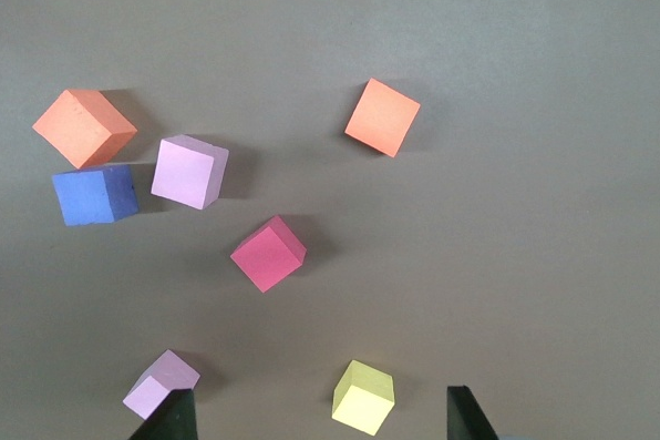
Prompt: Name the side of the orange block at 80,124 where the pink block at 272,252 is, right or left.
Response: right

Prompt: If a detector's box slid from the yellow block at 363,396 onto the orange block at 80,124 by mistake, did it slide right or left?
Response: left

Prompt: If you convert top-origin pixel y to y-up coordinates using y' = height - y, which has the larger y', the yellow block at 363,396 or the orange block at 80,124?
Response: the orange block

